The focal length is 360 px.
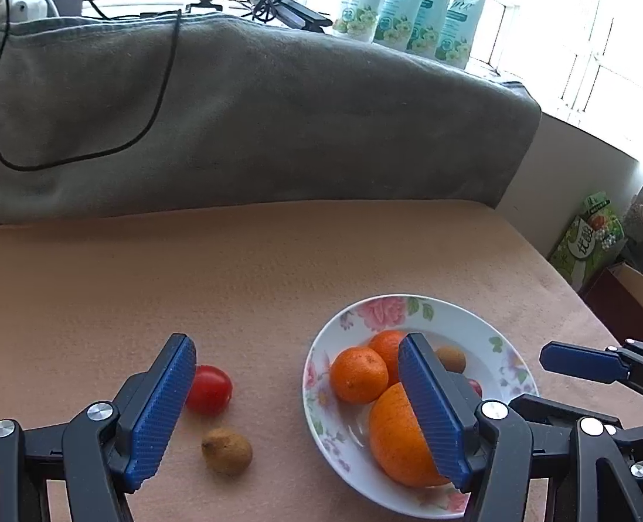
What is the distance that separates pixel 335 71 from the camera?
29.8 centimetres

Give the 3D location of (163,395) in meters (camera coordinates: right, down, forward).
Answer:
(-0.042, 0.037, 0.086)

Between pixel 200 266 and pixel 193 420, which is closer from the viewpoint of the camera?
pixel 193 420

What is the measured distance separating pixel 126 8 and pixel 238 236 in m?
0.87

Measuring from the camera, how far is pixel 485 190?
1.653 ft

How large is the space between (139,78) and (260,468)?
0.978ft

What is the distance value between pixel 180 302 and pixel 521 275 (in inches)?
15.43

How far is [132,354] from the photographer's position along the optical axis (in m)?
0.22

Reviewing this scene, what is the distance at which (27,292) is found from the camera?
226 mm

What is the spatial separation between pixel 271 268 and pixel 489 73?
54.80 inches

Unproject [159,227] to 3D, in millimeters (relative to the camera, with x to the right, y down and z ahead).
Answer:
(-155, -32, 322)

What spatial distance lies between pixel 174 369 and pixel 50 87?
261 mm

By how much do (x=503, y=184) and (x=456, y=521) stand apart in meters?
0.48

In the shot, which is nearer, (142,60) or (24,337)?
(24,337)

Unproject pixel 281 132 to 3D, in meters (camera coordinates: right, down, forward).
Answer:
(-0.036, -0.117, 0.313)

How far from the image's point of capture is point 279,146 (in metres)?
0.32

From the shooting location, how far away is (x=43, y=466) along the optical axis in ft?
0.18

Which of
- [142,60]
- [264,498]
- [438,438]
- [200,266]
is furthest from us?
[200,266]

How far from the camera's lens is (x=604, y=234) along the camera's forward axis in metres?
0.62

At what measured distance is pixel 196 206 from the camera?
33.2cm

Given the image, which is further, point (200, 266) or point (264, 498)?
point (200, 266)

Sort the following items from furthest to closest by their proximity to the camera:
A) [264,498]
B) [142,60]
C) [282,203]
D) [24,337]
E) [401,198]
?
[401,198] > [282,203] > [142,60] > [24,337] > [264,498]

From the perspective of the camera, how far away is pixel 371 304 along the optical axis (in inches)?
10.91
